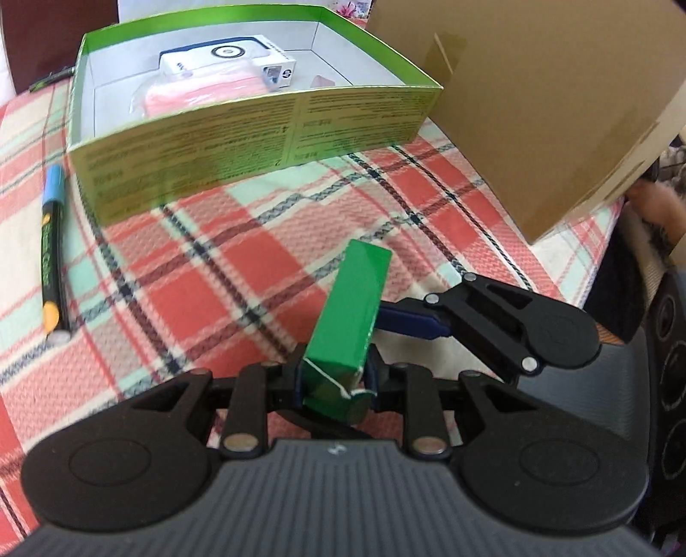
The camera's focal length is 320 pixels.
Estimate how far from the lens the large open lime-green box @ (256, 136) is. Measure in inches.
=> ~7in
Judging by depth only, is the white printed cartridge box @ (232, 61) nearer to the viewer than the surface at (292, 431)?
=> No
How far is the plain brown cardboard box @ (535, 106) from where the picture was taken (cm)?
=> ~20cm
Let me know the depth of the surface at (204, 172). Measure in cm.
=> ~17cm
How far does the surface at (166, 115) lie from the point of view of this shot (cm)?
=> ~13cm
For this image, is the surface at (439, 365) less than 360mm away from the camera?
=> Yes
